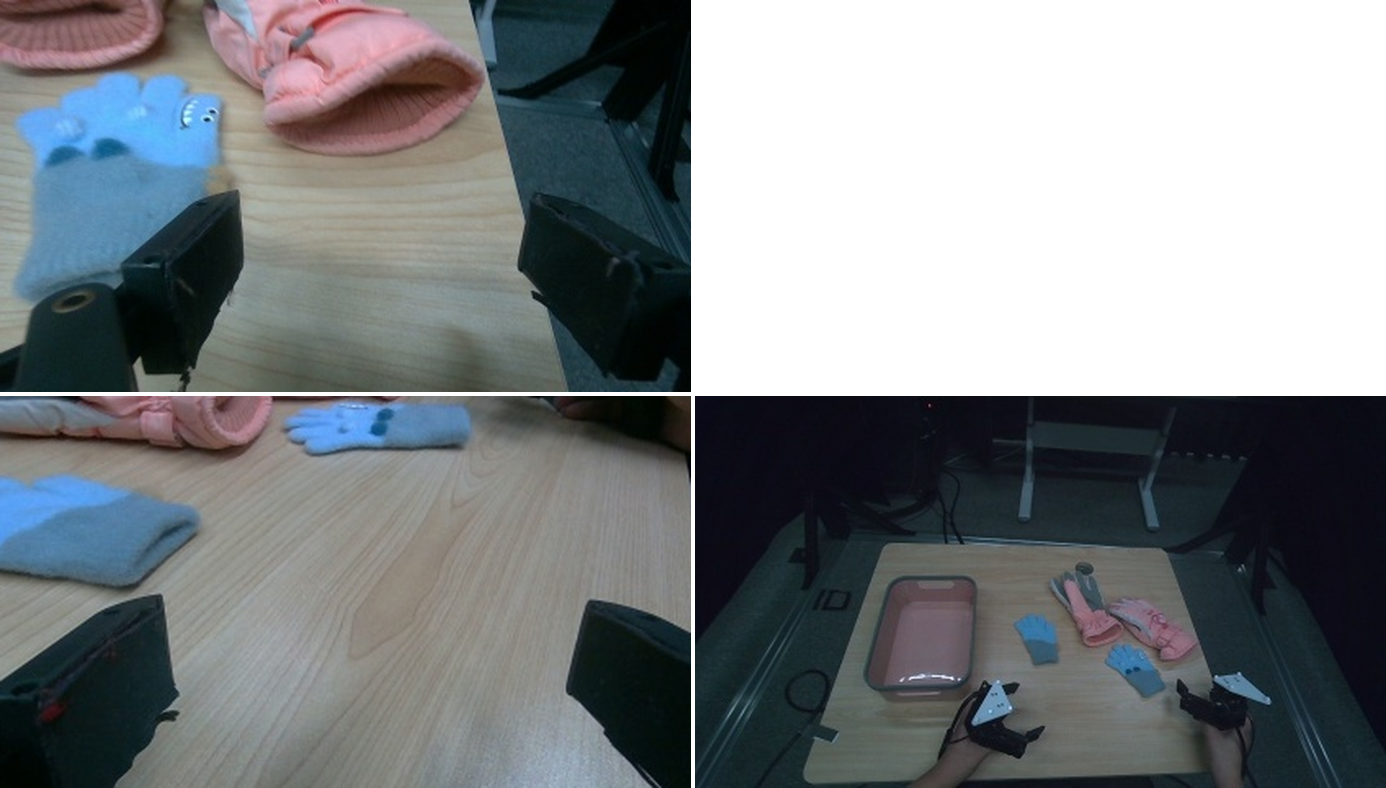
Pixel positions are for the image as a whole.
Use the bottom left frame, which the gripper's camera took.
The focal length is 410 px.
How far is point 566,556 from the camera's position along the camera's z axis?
0.704 ft

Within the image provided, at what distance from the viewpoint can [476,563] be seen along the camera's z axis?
0.204 meters

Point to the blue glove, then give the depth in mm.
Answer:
(53, 533), 179 mm

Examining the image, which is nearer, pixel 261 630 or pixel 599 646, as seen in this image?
pixel 599 646

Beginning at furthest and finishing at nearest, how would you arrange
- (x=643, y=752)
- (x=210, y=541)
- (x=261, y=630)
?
(x=210, y=541) > (x=261, y=630) > (x=643, y=752)

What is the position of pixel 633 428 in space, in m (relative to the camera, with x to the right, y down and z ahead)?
(0.232, -0.131, 0.339)

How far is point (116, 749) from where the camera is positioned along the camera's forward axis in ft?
0.227

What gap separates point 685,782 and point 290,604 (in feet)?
0.441

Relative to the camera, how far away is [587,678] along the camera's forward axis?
8.6 cm

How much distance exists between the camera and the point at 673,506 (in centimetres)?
26.1

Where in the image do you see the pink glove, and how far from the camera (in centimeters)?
(165,406), 25.1 centimeters

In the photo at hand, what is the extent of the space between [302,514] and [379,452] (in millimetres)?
98

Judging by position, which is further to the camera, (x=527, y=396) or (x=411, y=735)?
(x=527, y=396)

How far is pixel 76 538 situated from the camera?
6.95 inches

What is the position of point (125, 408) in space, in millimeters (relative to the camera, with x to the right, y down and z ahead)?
(-137, -115, 252)

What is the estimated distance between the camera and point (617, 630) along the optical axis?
0.078m

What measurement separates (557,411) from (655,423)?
0.076 meters

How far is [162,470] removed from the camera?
0.825ft

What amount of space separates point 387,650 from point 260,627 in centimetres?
5.1
